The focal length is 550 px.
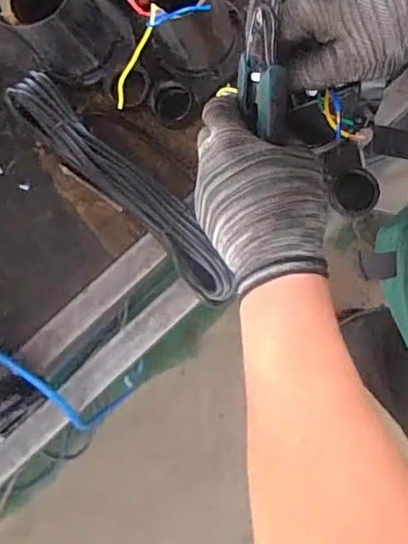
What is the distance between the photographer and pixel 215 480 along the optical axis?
145.5 centimetres

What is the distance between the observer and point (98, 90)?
2.212 feet

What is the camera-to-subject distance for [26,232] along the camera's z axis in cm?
70.2

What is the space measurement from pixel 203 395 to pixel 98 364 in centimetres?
85.2

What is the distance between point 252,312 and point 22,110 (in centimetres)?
45.0

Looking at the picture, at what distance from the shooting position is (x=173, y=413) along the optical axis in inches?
58.83

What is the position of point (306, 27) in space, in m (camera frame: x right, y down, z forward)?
(0.069, -0.165, 0.340)

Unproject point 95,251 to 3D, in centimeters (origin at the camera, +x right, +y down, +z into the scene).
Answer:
(-12.6, -3.3, 68.6)

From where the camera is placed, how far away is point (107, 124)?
0.67 m

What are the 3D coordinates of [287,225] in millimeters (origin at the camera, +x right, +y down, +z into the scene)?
(58, -34, 369)

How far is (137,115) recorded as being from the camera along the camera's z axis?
0.67 m

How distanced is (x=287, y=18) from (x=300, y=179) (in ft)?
0.36

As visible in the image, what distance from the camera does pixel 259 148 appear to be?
36.8 cm

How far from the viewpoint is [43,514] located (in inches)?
58.87

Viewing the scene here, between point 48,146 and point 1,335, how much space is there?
0.755 ft

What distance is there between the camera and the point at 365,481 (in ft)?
0.93

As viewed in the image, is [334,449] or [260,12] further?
[260,12]

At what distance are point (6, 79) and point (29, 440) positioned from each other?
432 mm

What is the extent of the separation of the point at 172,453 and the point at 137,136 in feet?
3.27
